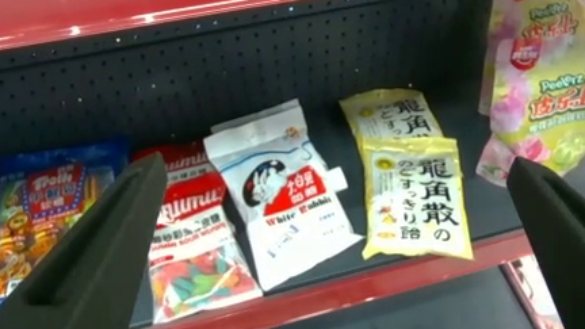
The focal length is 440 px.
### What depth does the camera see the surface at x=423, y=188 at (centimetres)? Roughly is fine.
approximately 58 centimetres

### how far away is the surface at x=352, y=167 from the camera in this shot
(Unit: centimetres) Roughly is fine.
approximately 63 centimetres

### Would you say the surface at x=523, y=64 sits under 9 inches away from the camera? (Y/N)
N

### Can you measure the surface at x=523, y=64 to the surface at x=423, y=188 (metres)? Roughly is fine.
approximately 0.19 metres

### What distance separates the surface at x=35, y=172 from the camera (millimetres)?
approximately 610 millimetres

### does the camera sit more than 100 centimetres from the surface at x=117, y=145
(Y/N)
N

